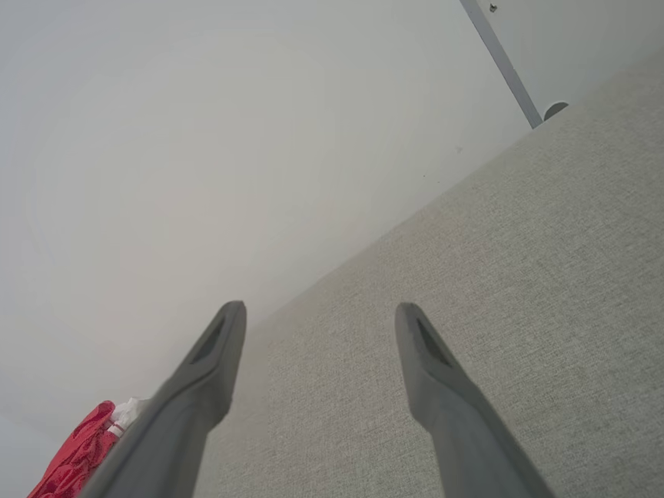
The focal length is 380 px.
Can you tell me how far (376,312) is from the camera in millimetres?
324

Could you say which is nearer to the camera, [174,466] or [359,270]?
[174,466]

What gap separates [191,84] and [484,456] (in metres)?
0.584

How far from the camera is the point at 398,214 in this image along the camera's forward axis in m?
0.644

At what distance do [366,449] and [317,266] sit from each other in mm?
471

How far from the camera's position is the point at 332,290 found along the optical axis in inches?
16.37

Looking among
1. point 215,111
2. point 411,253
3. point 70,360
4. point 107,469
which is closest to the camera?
point 107,469

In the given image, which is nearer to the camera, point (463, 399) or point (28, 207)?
point (463, 399)

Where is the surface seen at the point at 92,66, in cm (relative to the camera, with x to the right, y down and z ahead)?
(-33.5, -25.6, 51.0)

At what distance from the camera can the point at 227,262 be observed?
682 mm

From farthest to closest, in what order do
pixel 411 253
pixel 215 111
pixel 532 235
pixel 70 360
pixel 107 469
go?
pixel 70 360, pixel 215 111, pixel 411 253, pixel 532 235, pixel 107 469

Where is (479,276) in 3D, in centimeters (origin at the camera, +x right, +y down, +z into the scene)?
(10.4, 2.0, 27.2)

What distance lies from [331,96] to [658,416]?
1.666 feet

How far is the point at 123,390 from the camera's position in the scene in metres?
0.839

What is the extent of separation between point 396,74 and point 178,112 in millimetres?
320

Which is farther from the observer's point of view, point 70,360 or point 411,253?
point 70,360

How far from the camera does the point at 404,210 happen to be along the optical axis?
640mm

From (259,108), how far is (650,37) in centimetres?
60.7

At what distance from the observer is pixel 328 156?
0.596 meters

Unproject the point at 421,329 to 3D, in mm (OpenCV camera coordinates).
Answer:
(22, 20, 94)

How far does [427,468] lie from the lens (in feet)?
0.667

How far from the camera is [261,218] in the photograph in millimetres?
643

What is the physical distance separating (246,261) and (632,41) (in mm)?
714
